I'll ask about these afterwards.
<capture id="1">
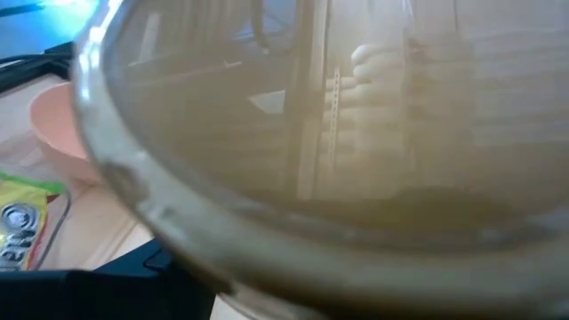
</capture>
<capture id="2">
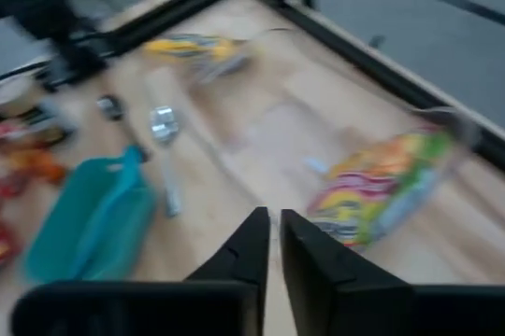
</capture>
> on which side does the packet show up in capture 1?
left
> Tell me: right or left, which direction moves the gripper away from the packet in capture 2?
left
